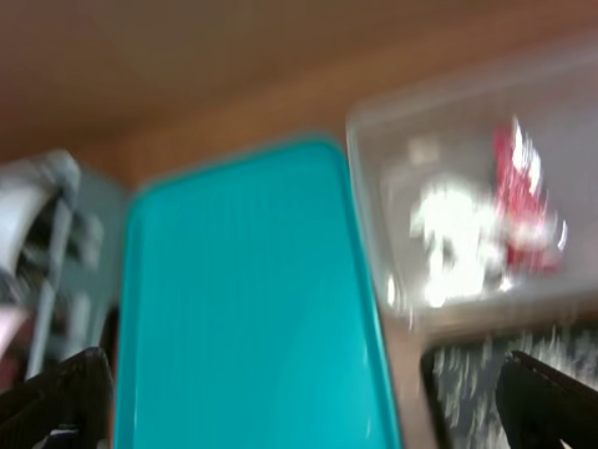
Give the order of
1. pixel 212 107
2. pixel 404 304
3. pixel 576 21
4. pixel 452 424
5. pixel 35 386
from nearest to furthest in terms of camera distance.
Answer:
pixel 35 386
pixel 452 424
pixel 404 304
pixel 576 21
pixel 212 107

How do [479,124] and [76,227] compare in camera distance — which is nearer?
[479,124]

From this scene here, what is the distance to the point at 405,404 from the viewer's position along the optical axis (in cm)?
36.8

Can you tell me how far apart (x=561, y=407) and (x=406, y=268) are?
13.44 inches

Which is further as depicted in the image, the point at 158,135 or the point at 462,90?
the point at 158,135

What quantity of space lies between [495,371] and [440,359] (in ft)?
0.151

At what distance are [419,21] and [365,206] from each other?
1.003ft

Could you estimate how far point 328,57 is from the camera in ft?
1.801

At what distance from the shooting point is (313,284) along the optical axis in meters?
0.439

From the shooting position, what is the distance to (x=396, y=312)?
15.50 inches

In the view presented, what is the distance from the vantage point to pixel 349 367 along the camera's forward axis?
0.396 metres

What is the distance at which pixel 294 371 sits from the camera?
41.2 centimetres

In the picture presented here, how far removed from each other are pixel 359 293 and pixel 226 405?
0.182 m

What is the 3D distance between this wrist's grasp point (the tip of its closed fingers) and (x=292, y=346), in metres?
0.340

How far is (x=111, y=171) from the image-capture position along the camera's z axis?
61.7 cm

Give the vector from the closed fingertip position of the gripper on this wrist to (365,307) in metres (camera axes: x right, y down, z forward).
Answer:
(0.067, 0.049, 0.312)

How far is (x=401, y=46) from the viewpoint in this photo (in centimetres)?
51.7

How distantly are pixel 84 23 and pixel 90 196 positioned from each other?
0.199 m

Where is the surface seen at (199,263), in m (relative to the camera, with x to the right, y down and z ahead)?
(-0.121, 0.048, 0.498)

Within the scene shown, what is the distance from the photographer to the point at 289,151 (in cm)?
50.5

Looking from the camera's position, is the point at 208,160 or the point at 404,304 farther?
the point at 208,160

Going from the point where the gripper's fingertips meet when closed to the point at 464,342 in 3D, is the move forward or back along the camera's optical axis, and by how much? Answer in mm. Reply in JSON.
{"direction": "forward", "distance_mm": 274}

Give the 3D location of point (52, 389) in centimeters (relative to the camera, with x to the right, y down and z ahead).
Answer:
(-4.6, 3.1, 7.5)

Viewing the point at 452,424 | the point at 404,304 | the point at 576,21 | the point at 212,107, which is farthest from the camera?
the point at 212,107

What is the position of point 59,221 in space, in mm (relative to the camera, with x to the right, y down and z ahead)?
(-286, -4, 481)

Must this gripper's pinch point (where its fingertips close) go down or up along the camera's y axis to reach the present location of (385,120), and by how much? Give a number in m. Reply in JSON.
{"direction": "up", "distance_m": 0.130}

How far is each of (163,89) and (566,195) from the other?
1.660 ft
